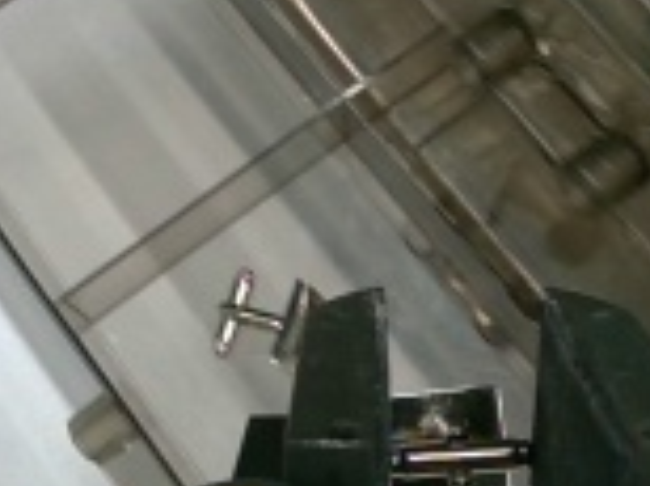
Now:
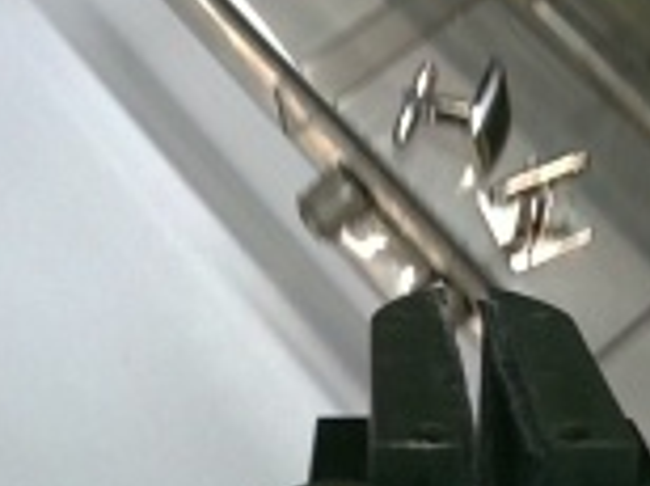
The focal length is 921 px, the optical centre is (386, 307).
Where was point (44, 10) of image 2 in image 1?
out of view
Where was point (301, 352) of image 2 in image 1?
out of view
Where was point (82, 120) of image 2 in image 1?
out of view
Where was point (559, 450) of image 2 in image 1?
on the gripper
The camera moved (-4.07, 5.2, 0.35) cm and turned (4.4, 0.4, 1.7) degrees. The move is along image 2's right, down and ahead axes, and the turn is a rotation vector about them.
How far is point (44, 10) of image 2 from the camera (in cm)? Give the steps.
Match in image 1: out of view, so can't triangulate
Depth ~ 22.0 cm
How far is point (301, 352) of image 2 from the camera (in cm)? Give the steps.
Match in image 1: out of view, so can't triangulate
Depth ~ 19.1 cm
